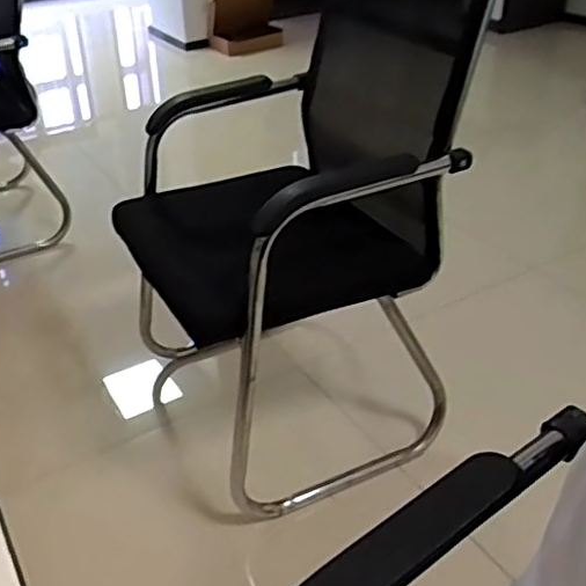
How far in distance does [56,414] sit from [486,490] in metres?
1.721

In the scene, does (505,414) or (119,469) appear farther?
(505,414)

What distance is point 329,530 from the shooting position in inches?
51.68

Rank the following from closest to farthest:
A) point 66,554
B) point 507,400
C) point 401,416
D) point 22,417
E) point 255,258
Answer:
point 255,258
point 66,554
point 401,416
point 507,400
point 22,417

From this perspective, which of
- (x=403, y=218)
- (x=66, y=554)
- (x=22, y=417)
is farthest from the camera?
(x=22, y=417)

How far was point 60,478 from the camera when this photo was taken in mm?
1325

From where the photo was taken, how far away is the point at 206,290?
1.104 m

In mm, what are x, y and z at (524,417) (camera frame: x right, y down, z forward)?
(552, 297, 1746)

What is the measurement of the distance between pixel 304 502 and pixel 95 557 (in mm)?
379

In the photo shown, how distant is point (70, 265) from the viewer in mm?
2087

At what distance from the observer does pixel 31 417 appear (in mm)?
2012

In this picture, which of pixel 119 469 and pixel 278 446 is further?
pixel 278 446

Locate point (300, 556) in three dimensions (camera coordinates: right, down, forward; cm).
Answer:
(1.3, 47.7, 130.8)

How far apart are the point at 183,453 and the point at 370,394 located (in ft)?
1.391

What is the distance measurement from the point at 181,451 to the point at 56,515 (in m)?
0.350

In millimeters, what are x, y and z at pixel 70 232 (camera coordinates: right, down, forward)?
(-682, -186, 2125)

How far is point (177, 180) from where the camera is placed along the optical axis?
253.3 cm

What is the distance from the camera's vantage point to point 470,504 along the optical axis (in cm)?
56.0

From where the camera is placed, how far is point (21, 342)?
6.613 feet

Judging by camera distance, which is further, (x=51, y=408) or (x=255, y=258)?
(x=51, y=408)

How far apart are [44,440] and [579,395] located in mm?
1435

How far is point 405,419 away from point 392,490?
0.193 meters

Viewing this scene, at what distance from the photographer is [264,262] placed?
1055mm
